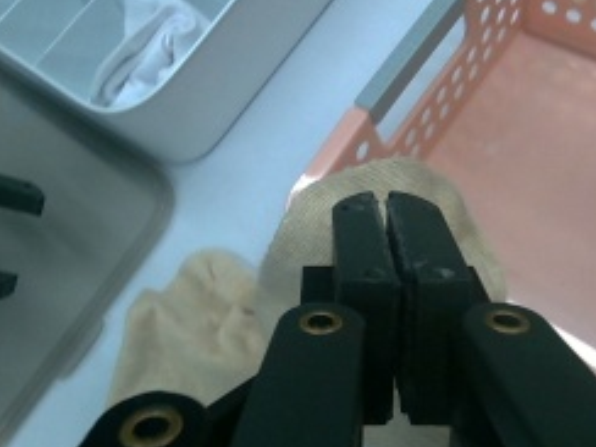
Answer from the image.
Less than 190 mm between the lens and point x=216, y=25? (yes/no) No
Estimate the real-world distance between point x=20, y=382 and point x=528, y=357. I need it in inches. Approx. 13.8 in
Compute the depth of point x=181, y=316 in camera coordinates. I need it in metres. Approx. 0.280 m
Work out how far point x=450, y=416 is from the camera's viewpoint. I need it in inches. Approx. 3.2 in
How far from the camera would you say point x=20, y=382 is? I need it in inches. Approx. 13.4 in
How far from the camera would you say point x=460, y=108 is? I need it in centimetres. Approx. 30.9 cm
